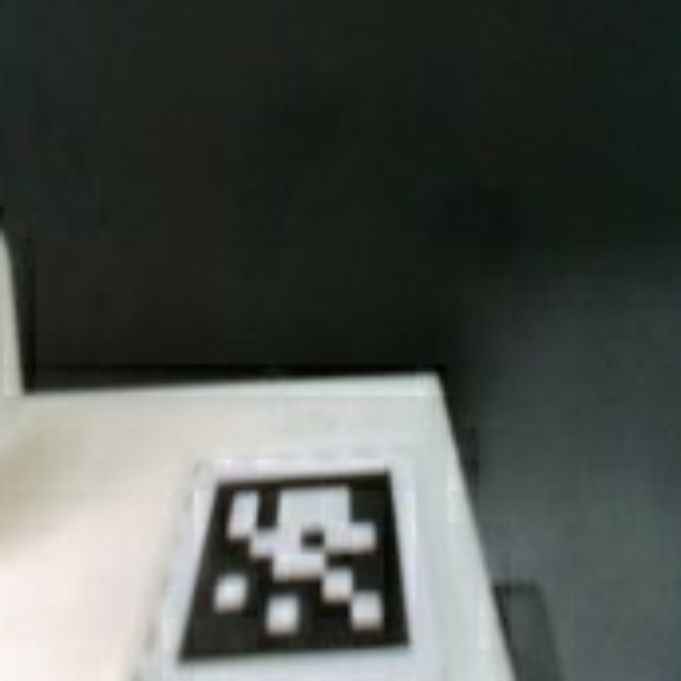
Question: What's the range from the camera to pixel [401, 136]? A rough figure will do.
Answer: 91 mm

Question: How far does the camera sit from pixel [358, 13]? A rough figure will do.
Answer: 88 mm

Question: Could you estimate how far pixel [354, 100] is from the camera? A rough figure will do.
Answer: 90 mm

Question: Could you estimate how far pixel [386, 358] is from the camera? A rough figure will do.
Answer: 96 mm

